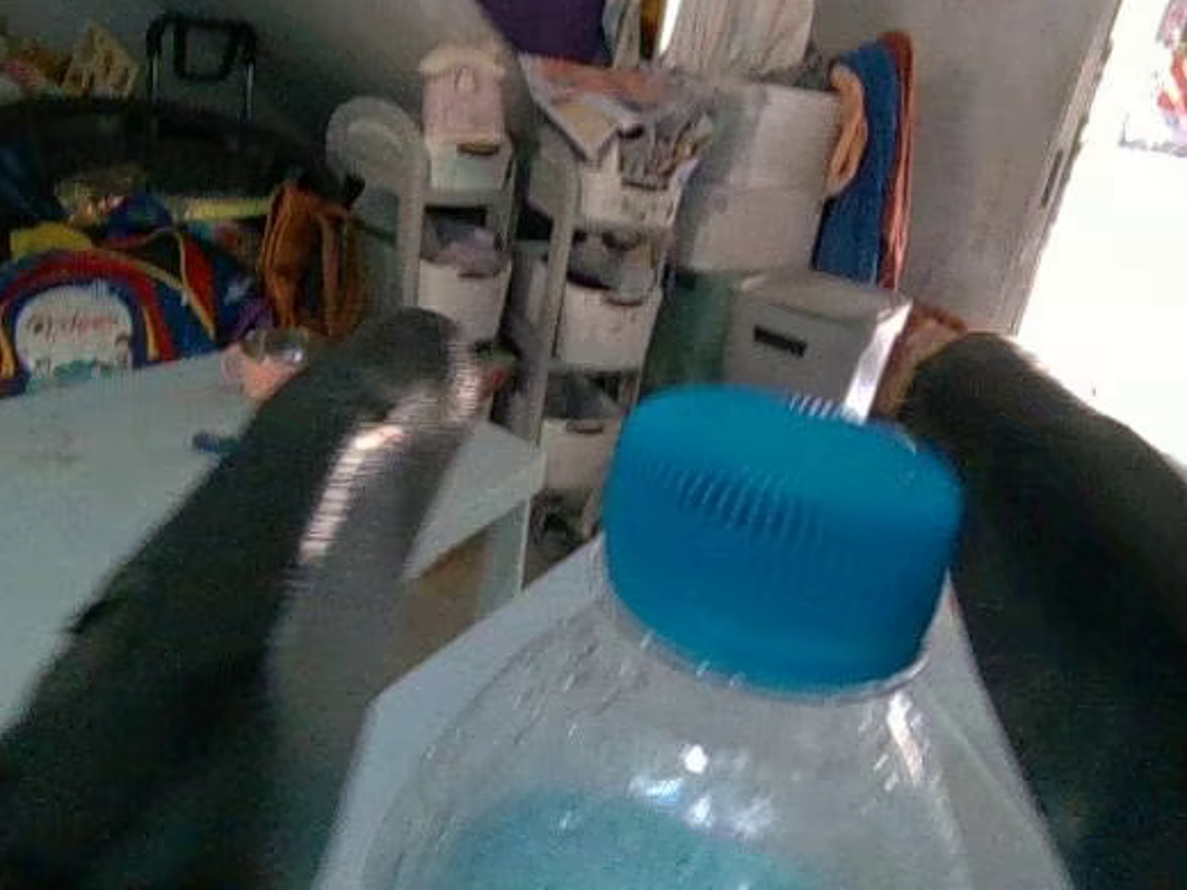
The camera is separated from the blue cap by 0.072 meters.
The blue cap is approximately 0.028 meters in width.
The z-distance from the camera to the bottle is 0.080 meters.
